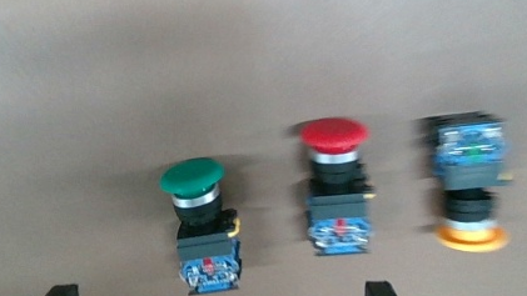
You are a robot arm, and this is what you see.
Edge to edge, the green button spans 36 mm.
